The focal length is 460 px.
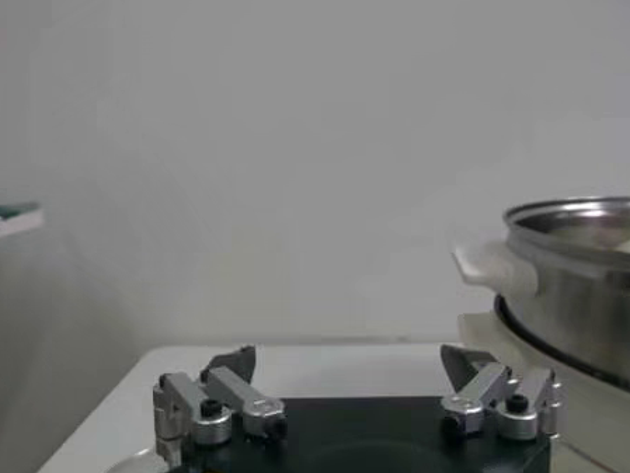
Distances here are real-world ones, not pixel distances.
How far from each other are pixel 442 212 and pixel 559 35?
25.8 cm

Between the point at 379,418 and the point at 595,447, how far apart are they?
0.172m

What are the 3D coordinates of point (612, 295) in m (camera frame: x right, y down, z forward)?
(0.156, 0.031, 0.238)

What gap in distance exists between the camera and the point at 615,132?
59.1 centimetres

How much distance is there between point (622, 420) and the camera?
0.237 meters

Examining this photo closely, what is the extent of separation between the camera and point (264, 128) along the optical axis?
613 mm

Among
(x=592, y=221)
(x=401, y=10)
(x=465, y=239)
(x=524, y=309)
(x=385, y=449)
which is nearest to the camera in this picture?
(x=385, y=449)

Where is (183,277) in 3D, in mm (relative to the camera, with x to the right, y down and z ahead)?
(-187, 58, 656)

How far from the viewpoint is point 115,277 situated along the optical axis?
0.662 metres

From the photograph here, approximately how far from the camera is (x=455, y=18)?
576 millimetres

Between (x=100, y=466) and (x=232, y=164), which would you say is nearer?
(x=100, y=466)

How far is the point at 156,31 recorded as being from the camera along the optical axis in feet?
1.962

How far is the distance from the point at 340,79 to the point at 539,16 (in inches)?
10.07

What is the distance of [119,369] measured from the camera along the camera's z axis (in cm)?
68.8

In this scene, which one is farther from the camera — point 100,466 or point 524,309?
point 100,466

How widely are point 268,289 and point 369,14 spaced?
1.252 feet

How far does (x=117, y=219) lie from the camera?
64.6 centimetres

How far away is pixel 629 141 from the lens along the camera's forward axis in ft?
1.941

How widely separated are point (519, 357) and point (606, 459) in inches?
2.75

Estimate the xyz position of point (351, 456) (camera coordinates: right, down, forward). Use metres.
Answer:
(0.011, 0.069, 0.142)

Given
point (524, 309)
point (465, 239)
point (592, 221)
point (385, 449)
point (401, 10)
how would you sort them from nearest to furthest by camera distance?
point (385, 449) → point (524, 309) → point (592, 221) → point (401, 10) → point (465, 239)

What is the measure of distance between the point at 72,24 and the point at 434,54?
46.5 centimetres

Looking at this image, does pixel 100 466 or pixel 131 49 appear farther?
pixel 131 49
